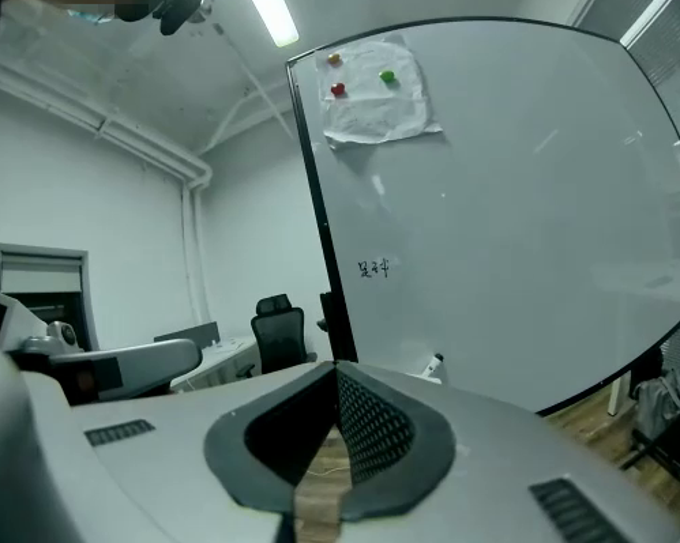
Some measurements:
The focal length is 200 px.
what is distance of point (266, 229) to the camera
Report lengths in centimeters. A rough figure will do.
That's 230 centimeters.
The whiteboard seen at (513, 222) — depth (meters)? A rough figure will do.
I'd say 0.27 meters.
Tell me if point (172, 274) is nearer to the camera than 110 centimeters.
No.
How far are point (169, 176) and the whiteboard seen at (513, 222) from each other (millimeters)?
They're about 3318 millimeters apart.
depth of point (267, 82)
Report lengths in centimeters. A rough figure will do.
Roughly 182 centimeters from the viewpoint.
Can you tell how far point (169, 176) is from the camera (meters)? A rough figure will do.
Point (169, 176) sits about 2.08 meters away.
